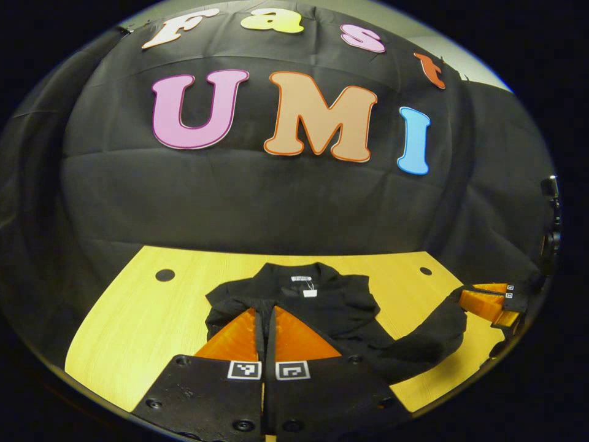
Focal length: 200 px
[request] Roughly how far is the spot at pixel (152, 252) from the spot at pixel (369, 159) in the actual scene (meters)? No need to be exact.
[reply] The distance is about 0.78 m.
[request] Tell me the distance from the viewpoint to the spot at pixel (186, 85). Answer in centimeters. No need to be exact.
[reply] Somewhere near 39 cm.
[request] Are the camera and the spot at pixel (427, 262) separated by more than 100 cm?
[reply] Nope.
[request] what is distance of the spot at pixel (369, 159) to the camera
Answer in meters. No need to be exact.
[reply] Estimated at 0.58 m.
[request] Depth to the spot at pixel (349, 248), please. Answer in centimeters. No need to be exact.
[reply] It's 70 cm away.
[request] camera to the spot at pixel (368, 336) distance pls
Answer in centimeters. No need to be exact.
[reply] 30 cm, roughly.
